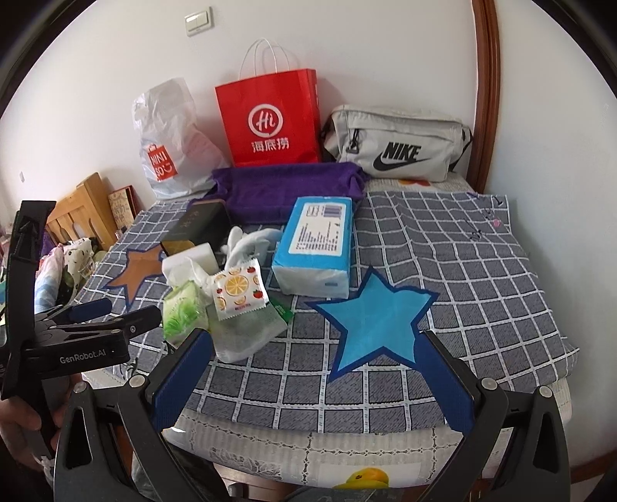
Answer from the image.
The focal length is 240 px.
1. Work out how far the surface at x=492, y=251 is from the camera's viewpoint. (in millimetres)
326
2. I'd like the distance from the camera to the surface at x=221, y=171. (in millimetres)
554
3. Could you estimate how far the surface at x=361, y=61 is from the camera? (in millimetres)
447
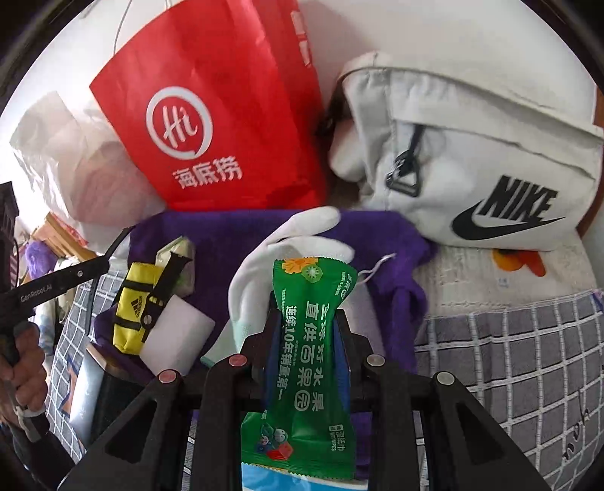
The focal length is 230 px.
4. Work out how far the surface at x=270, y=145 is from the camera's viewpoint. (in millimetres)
188
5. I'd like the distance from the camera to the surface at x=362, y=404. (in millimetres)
65
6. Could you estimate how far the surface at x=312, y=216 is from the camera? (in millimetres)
172
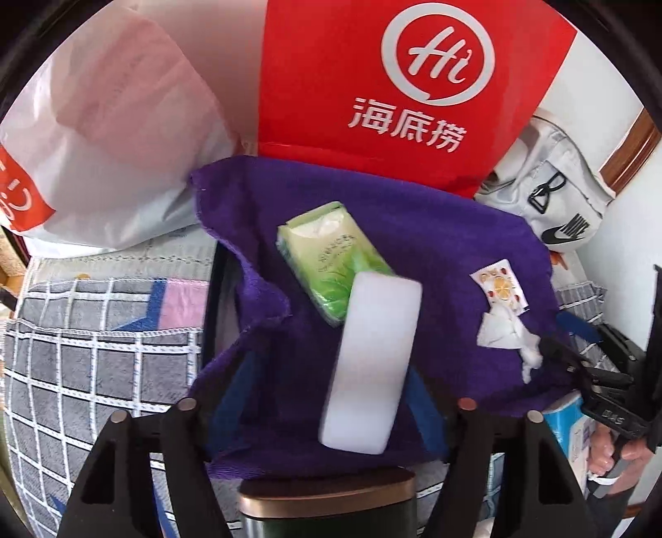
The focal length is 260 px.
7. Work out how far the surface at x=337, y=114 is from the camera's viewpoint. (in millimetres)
151
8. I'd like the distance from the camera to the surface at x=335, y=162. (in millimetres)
192
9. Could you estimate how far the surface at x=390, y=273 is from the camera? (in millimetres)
165
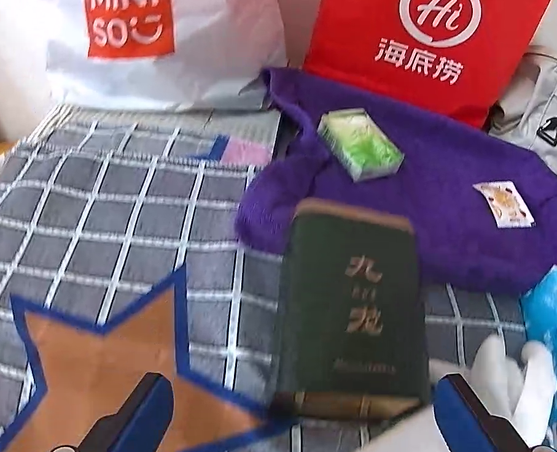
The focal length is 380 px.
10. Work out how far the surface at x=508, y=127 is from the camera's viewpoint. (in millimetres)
427
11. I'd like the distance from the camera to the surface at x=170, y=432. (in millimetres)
183
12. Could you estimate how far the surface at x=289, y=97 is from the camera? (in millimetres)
354
